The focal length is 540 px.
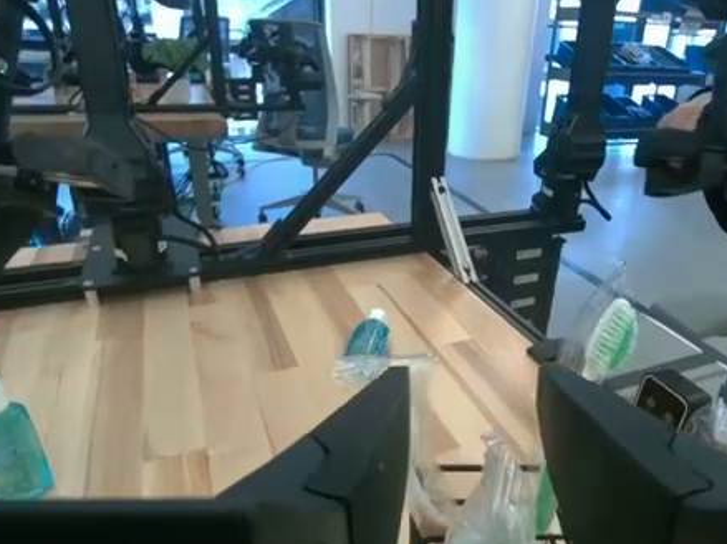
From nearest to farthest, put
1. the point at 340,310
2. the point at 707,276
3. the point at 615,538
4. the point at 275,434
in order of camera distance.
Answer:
1. the point at 615,538
2. the point at 275,434
3. the point at 340,310
4. the point at 707,276

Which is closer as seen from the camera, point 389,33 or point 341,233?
point 341,233

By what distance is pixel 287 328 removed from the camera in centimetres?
57.5

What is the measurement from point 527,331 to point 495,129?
12.717ft

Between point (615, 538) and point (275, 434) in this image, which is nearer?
point (615, 538)

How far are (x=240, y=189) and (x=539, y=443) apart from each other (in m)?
3.37

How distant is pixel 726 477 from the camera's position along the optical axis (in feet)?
0.19

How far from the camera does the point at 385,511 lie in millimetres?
76

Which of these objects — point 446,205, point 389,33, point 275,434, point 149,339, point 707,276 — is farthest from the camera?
point 389,33

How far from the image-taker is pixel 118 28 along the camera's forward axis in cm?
55.3

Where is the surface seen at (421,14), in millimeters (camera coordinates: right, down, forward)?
(69, -303, 630)

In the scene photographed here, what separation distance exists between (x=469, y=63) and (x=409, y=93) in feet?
11.71

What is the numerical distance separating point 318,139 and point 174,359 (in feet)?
8.58

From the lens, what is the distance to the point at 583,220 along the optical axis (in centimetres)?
82.6

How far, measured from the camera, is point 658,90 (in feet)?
14.68

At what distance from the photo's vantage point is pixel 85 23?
1.773 feet

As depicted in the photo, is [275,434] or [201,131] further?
[201,131]

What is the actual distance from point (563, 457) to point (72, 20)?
604 millimetres

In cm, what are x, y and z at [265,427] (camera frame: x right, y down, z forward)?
(-7.6, 12.3, 43.2)

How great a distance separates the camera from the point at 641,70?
433.4cm

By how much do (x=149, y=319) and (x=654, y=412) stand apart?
49.7 centimetres

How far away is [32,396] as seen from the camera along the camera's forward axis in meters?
0.48

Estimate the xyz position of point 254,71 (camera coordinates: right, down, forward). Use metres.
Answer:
(-0.448, -0.838, 2.335)
